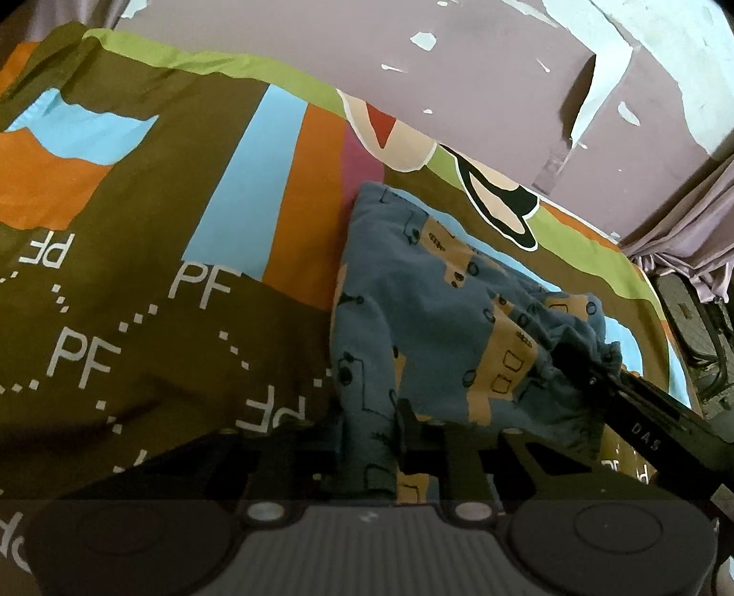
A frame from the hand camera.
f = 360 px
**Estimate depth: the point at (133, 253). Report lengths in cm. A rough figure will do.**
about 16 centimeters

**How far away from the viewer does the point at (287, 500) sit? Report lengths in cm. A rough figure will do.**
about 6 centimeters

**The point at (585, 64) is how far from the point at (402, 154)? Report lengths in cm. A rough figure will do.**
about 31 centimeters

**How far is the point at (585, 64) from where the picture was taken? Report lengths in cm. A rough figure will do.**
about 32 centimeters

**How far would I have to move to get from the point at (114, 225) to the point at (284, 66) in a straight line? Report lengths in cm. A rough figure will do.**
about 23 centimeters

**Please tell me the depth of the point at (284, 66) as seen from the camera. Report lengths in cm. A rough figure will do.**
about 29 centimeters

